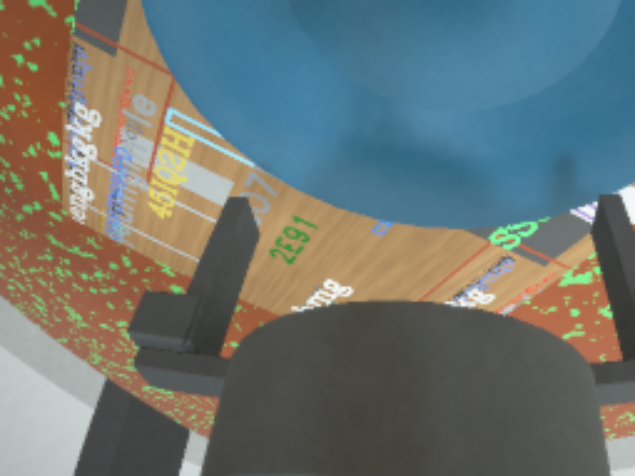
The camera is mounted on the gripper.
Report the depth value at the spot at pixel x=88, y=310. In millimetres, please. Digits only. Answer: 397
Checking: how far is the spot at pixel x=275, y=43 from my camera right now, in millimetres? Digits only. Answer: 157
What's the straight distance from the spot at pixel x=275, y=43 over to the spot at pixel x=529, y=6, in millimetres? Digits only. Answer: 81
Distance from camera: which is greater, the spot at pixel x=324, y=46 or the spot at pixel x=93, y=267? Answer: spot at pixel x=93, y=267
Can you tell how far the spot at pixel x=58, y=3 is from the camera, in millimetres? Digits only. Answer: 176
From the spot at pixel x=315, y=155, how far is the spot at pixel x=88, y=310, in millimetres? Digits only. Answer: 304
